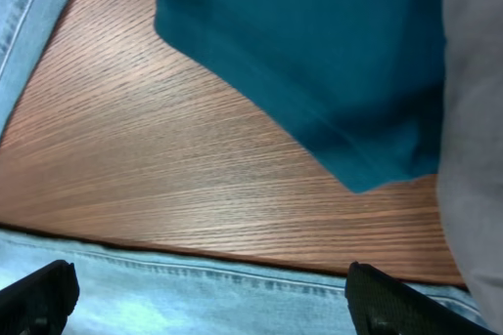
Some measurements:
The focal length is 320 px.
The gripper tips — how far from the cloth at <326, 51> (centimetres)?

12.0

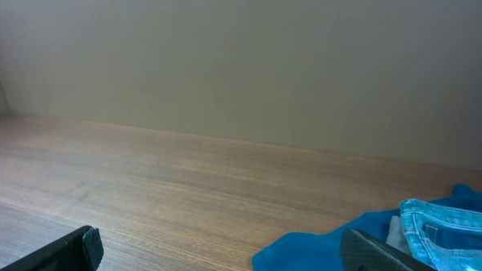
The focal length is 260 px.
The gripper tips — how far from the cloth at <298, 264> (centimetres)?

24.0

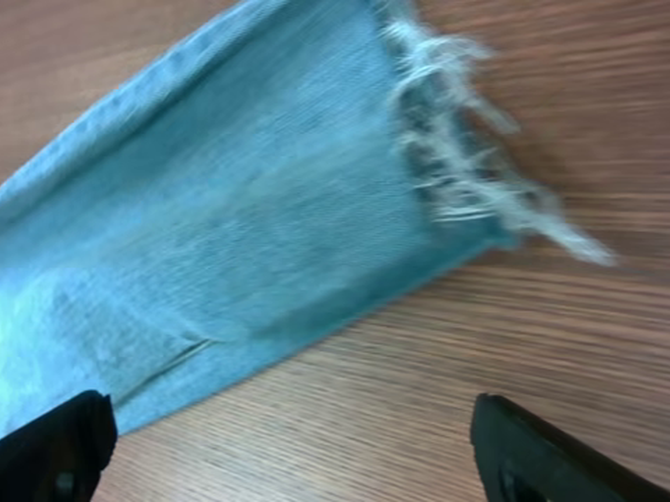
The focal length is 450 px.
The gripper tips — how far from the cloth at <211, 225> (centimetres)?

11.5

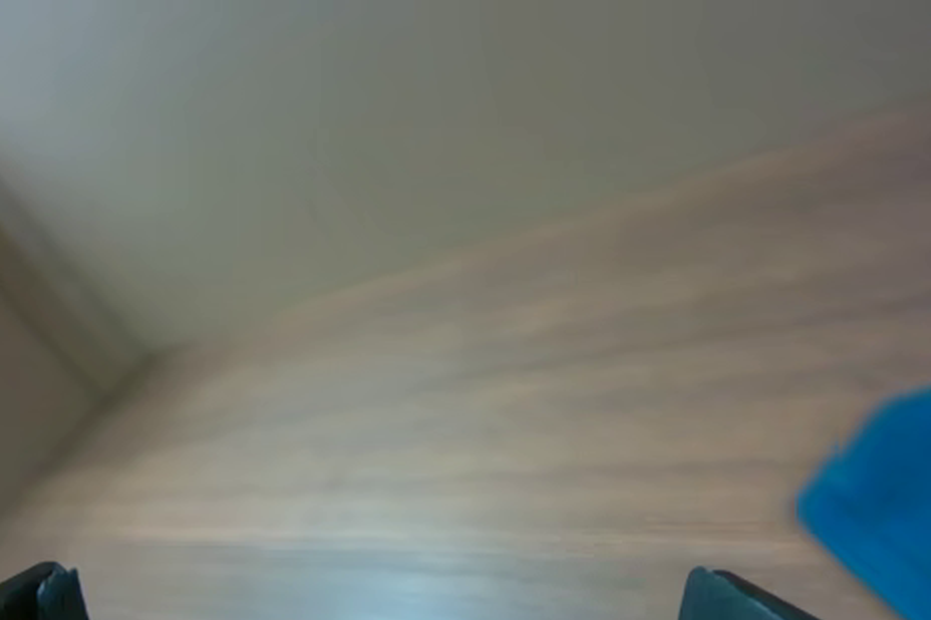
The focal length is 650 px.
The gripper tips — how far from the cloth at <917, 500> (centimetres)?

24.5

